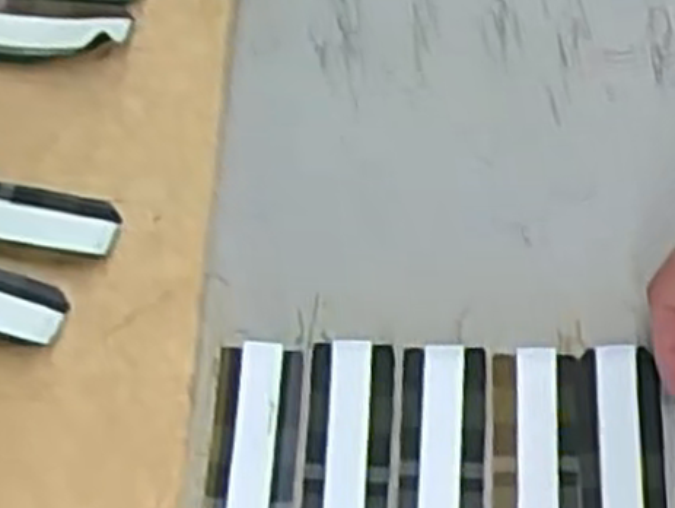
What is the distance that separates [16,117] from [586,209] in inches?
9.11

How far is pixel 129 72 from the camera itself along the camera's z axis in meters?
0.49

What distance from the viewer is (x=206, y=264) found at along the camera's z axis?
457 mm

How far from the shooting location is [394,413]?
17.14 inches

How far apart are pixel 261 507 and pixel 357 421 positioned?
47mm

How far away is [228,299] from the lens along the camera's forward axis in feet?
1.48

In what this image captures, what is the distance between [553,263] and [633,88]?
85 millimetres

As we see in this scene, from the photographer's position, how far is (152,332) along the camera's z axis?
45.5cm

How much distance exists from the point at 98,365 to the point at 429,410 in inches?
4.98

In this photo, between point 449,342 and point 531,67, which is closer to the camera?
point 449,342

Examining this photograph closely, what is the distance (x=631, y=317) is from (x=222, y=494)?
0.544 feet

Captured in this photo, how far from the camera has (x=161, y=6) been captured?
505mm

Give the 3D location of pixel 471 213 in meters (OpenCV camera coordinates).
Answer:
(0.053, -0.016, 0.461)

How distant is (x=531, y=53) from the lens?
1.596 ft

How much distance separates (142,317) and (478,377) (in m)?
0.13

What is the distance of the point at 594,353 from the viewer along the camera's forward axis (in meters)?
0.43

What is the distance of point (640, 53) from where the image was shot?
1.569ft

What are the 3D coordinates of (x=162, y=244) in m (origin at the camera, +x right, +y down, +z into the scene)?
(-0.068, -0.003, 0.468)

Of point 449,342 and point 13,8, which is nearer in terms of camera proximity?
point 449,342

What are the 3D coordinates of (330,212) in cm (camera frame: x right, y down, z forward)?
(-0.2, -1.6, 46.4)
